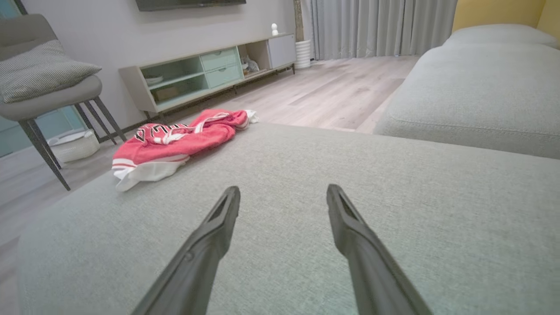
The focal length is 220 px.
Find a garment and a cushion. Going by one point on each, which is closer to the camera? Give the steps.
Garment: at (162, 145), depth: about 34.7 cm
Cushion: at (456, 202), depth: about 19.8 cm
Compare the depths: 19.8 < 34.7
Answer: cushion
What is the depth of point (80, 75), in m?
1.148
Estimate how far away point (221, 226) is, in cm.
8.0
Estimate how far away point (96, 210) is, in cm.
31.2
